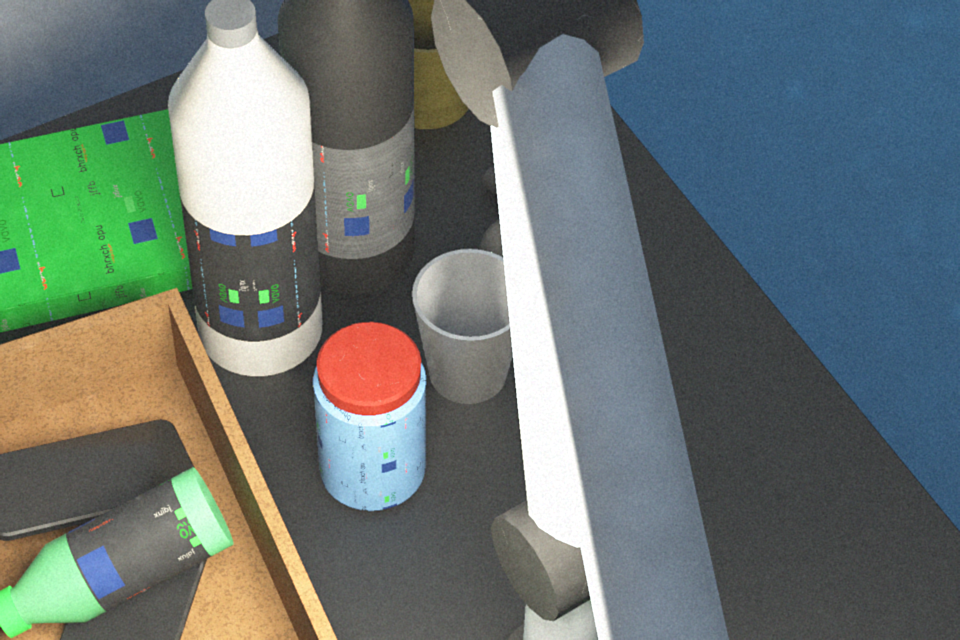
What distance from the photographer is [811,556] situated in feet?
4.806

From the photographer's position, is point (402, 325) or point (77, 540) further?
point (402, 325)

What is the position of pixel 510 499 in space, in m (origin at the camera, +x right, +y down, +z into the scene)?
(0.020, 0.121, 1.487)

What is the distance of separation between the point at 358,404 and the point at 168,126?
369 millimetres

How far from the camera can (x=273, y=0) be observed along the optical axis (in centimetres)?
204.6

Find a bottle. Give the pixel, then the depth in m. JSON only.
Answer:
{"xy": [247, 197], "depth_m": 1.392}

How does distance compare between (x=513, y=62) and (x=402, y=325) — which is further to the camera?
(x=402, y=325)

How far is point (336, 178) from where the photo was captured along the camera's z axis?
4.889 feet

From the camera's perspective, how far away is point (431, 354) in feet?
4.909

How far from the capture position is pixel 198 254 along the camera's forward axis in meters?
1.459

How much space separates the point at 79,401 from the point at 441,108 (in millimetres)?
360

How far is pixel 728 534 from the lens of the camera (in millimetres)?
1474

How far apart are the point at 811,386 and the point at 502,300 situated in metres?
0.227

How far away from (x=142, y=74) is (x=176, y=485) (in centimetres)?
73.0

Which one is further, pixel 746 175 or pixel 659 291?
pixel 746 175

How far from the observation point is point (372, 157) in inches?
58.16

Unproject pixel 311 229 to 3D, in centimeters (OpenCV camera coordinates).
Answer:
(-11.1, -6.0, 146.4)

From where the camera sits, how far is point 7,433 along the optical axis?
1507 mm
